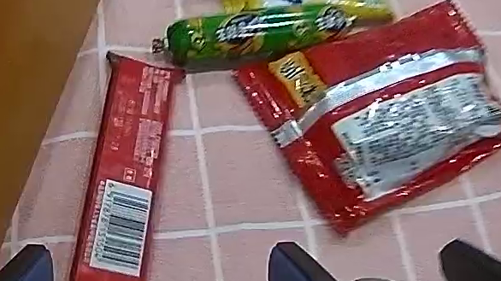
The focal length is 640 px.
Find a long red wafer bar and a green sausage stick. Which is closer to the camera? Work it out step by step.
Long red wafer bar: at (123, 194), depth ≈ 23.4 cm
Green sausage stick: at (262, 36), depth ≈ 27.9 cm
Compare the depths: 23.4 < 27.9
Answer: long red wafer bar
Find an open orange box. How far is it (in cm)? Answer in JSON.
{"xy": [19, 14], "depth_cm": 20.8}
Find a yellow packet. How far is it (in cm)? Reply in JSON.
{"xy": [360, 3], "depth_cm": 30.0}
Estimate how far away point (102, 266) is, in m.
0.22
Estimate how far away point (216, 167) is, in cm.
26.0
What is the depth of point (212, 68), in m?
0.29
